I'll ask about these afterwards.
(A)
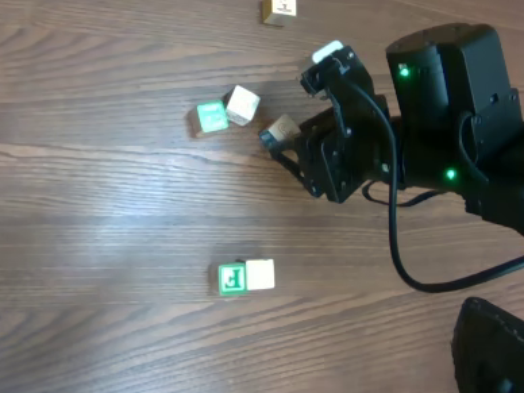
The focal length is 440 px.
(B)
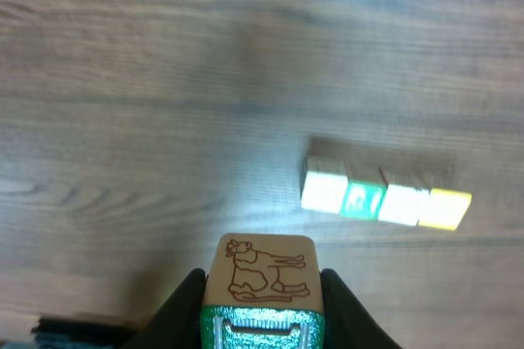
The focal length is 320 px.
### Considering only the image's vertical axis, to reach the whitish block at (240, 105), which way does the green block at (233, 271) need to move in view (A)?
up

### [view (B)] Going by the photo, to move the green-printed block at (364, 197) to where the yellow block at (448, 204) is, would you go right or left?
right

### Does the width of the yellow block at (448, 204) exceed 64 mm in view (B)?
no

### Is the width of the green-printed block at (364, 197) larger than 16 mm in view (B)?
yes

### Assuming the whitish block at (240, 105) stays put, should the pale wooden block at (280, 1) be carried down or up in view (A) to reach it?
down

